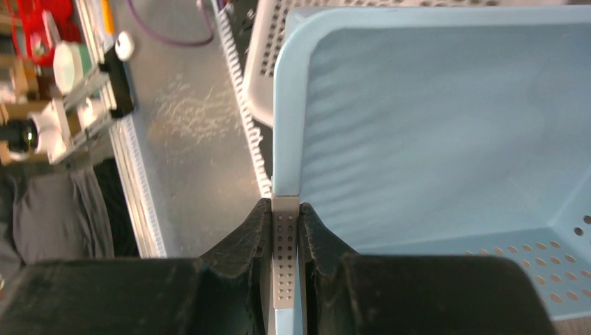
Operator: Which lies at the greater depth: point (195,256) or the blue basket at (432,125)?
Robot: point (195,256)
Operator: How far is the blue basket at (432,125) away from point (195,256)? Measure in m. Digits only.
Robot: 0.578
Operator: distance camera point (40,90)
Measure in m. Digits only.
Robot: 2.633
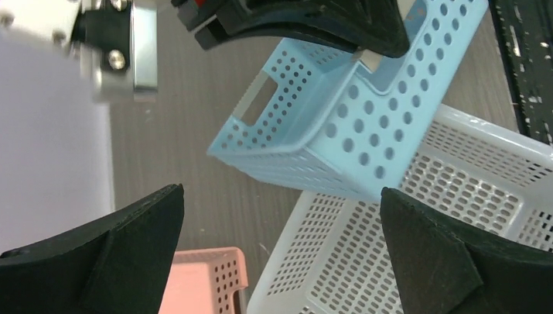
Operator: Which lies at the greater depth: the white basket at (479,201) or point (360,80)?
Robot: white basket at (479,201)
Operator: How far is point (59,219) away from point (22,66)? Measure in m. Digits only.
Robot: 0.277
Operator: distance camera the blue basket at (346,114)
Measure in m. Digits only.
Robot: 0.201
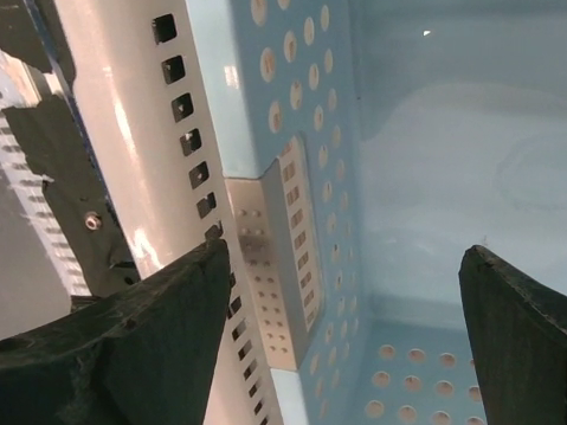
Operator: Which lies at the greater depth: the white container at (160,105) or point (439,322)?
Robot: point (439,322)
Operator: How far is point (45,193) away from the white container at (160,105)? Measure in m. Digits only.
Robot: 0.214
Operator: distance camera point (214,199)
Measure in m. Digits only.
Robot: 0.150
